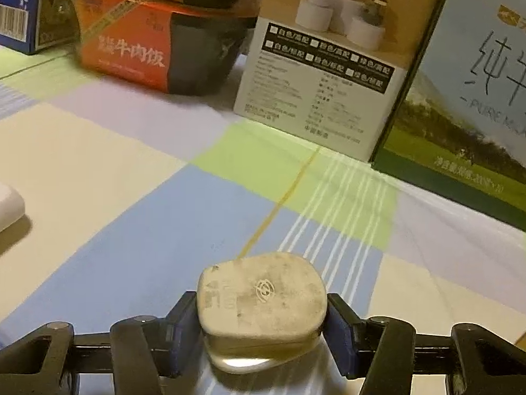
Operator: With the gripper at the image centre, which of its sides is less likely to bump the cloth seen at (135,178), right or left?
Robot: right
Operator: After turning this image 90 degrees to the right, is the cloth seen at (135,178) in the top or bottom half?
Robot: top
